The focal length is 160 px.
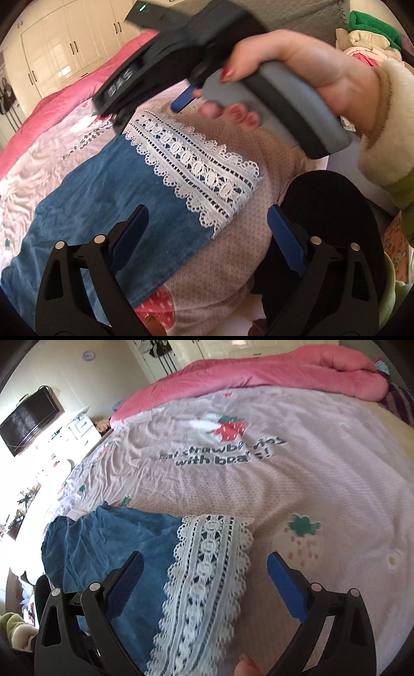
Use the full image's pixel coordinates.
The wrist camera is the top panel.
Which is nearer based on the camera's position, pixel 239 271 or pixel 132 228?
pixel 132 228

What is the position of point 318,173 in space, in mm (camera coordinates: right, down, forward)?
(130, 9, 152)

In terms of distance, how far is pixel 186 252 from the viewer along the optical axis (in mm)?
113

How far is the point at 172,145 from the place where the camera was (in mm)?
175

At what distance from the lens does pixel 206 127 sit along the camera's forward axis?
0.21 meters

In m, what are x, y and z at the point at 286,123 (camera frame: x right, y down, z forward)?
(0.055, -0.028, 0.098)

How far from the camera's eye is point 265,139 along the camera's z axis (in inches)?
7.62

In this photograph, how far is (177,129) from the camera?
0.622 feet

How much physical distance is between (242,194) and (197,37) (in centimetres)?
11.8

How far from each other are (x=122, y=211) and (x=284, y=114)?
6.51 inches

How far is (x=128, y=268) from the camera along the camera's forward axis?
104mm

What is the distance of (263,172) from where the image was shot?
159 mm

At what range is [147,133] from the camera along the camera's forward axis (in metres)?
0.19

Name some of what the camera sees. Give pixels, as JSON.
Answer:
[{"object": "white lace cuff", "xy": [202, 171]}]

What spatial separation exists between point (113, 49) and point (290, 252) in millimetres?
3044

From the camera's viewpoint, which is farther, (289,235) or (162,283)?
(162,283)

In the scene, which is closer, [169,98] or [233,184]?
[233,184]

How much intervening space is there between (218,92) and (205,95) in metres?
0.01
